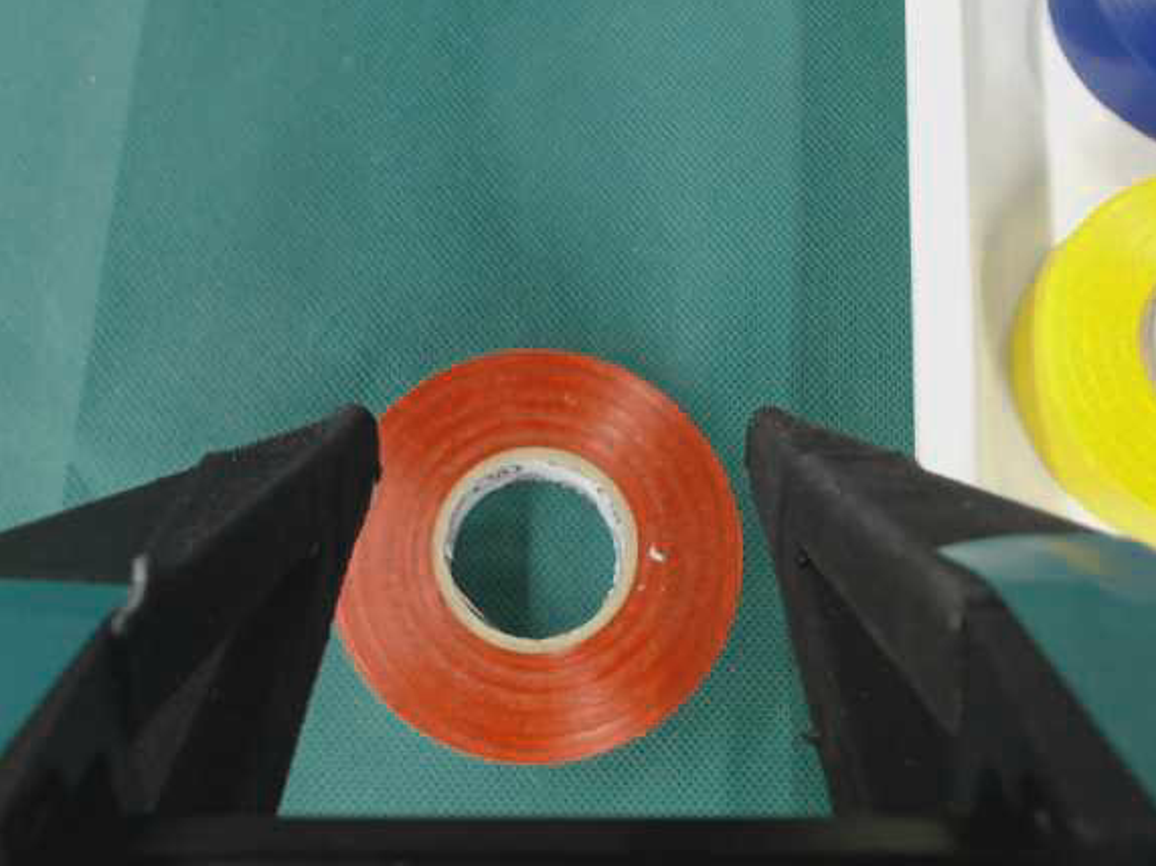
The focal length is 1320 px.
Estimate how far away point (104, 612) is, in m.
0.089
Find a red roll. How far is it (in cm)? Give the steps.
Location: (569, 419)
Endpoints: (501, 760), (594, 360)
Size in the image = √((594 - 501)² + (760 - 360)²) = 411 px
Actual size ≈ 7.3 cm
Depth = focal length × actual size / size in the image = 1320 × 7.3 / 411 = 23.4 cm
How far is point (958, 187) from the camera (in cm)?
25.8
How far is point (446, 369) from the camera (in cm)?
24.1
